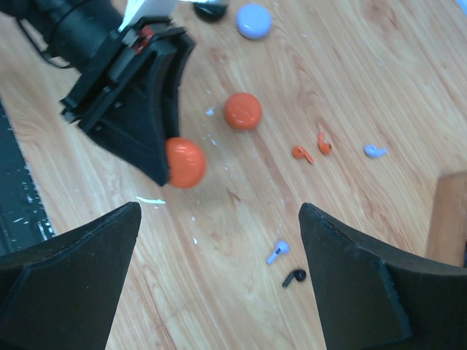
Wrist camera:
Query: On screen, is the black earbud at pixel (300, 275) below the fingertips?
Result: Yes.
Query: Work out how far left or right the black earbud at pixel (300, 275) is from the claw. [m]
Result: 0.090 m right.
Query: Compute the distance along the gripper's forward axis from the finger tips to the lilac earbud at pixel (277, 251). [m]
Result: 0.066 m.
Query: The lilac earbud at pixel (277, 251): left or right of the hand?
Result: Right.
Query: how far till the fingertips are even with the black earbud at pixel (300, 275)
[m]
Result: 0.045 m.
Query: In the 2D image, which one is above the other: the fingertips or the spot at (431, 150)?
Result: The spot at (431, 150).
